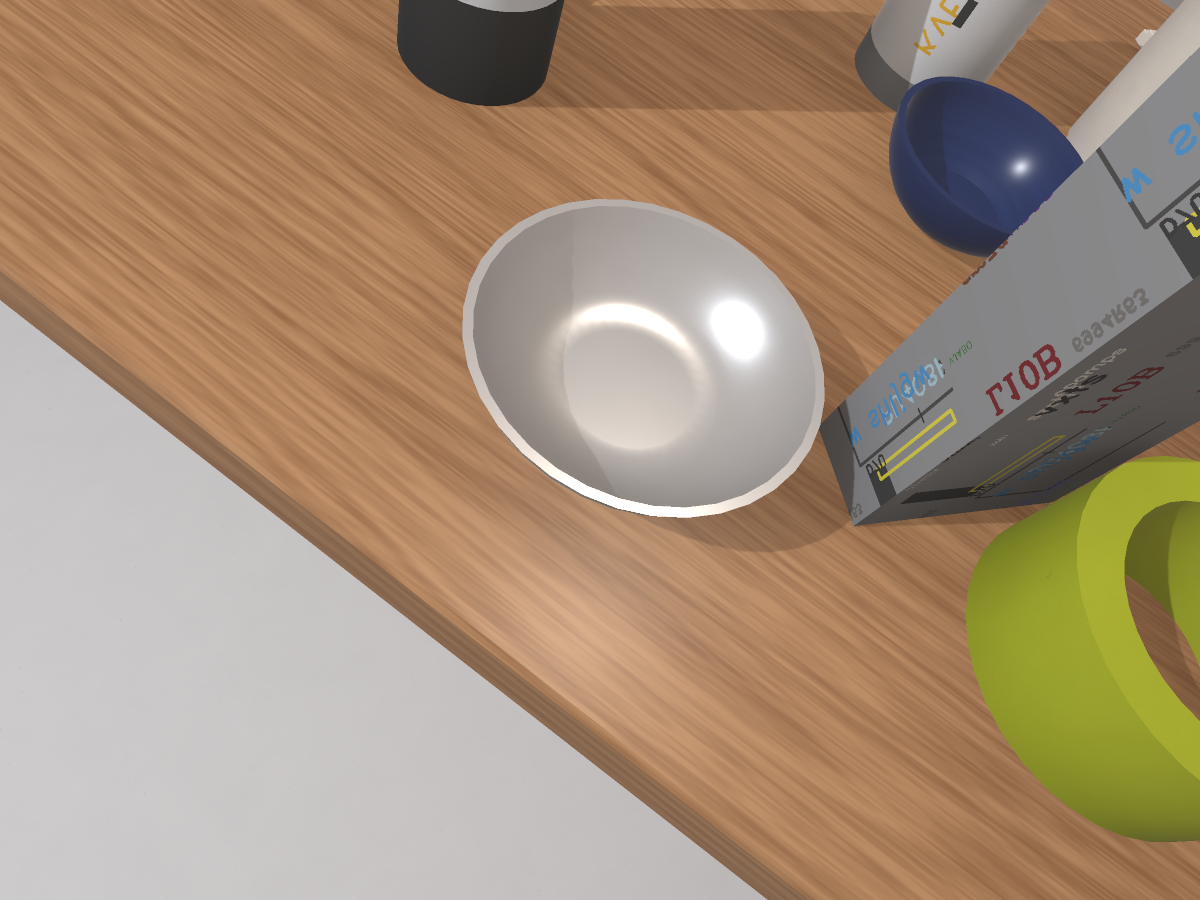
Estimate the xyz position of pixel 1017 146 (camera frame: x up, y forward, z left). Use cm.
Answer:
(13.3, 36.1, -18.3)

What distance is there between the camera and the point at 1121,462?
0.269 meters

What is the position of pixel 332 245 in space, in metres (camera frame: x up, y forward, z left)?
(0.067, 0.269, 0.087)

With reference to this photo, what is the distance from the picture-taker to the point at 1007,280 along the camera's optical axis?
20.4cm

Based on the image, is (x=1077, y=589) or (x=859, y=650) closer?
(x=1077, y=589)

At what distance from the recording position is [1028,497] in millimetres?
284

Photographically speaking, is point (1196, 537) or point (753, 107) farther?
point (753, 107)

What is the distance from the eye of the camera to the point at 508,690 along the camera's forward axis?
24.0 centimetres

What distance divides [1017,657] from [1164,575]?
0.085 m

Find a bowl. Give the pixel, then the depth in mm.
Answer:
[973,162], 368 mm

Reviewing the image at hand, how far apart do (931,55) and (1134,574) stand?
0.231m

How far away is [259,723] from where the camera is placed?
967mm

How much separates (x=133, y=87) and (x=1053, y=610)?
333 mm

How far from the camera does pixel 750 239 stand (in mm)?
321

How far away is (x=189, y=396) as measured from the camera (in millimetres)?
233

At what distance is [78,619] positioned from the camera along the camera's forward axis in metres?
0.968

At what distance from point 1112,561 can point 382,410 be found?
21.3 cm
